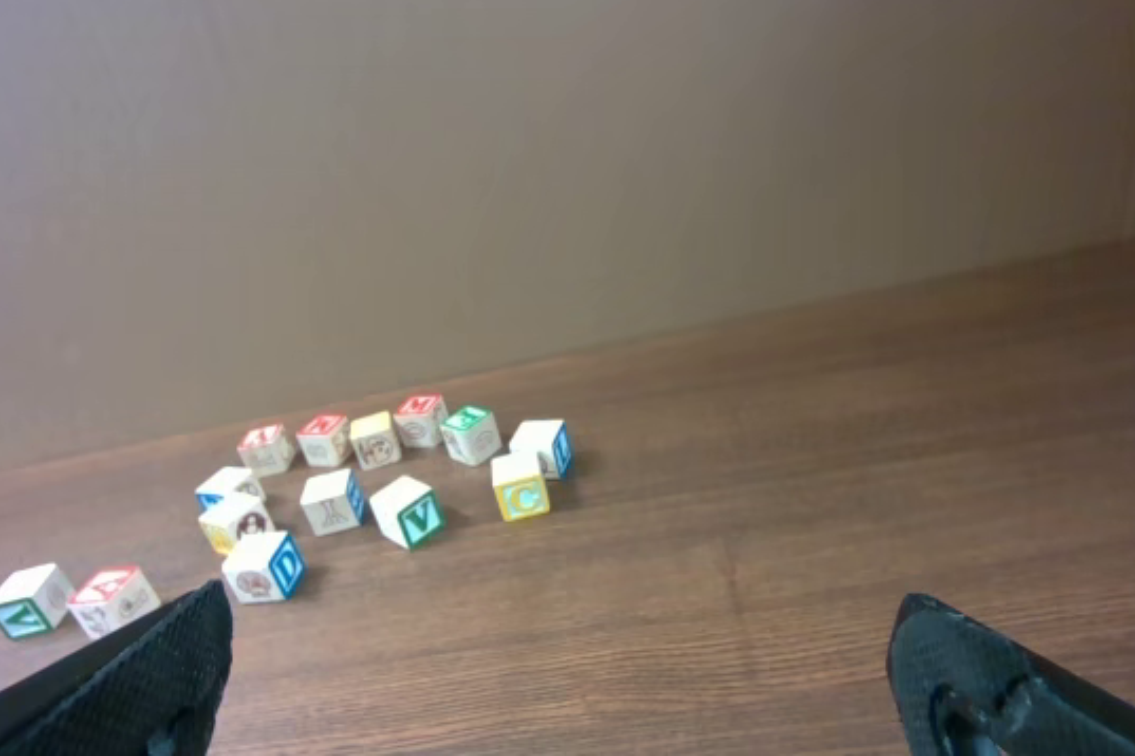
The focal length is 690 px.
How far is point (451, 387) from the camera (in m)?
0.624
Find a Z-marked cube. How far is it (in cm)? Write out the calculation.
Position in the image: (28, 600)
Endpoints: (11, 577), (54, 627)
Span in pixels = √((54 - 11)² + (627 - 577)²) = 66 px
Real span ≈ 4.3 cm
Distance = focal length × real span / span in pixels = 690 × 4.3 / 66 = 45.0 cm
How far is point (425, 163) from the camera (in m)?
0.558
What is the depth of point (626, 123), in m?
0.546
